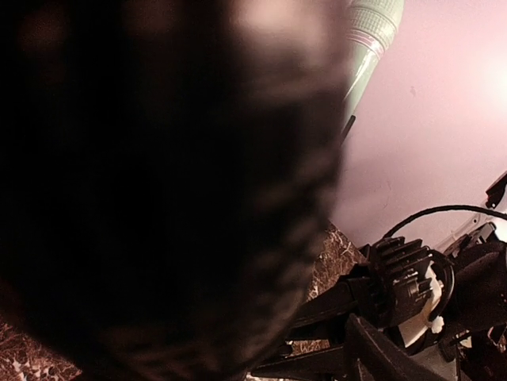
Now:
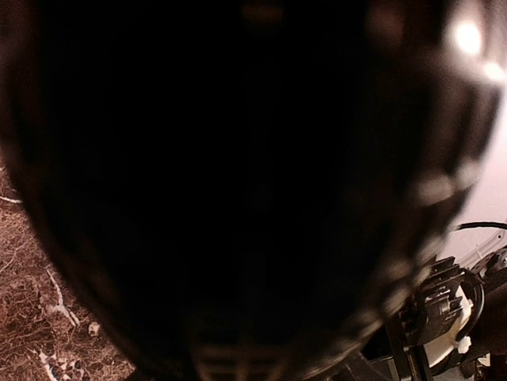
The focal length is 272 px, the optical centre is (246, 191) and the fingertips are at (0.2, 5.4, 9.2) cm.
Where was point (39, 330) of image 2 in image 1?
[10, 338]
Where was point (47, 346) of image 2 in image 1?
[20, 354]
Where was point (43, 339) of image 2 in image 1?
[15, 347]
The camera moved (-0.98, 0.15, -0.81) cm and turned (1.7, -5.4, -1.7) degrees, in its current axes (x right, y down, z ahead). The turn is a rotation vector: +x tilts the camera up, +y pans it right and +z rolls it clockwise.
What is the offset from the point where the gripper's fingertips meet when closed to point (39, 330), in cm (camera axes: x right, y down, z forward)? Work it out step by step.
Match in image 1: (10, 338)
Lens distortion: too large to triangulate
Depth by eye ~ 19.0 cm
Right of the camera ~ -20.6 cm
Down from the camera ~ 13.8 cm
From the fingertips = (right, down, depth) - fingertips = (-20.6, 13.8, 19.0) - (0.2, 5.4, 9.2) = (-20.8, 8.4, 9.8) cm
If I closed now, would that point be between the fingertips? no
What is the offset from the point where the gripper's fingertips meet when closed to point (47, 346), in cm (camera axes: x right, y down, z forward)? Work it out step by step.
Match in image 1: (20, 354)
Lens distortion: too large to triangulate
Depth by eye ~ 18.6 cm
Right of the camera ~ -19.5 cm
Down from the camera ~ 15.1 cm
From the fingertips = (right, down, depth) - fingertips = (-19.5, 15.1, 18.6) - (0.2, 5.4, 9.2) = (-19.7, 9.7, 9.4) cm
If I closed now, would that point be between the fingertips? no
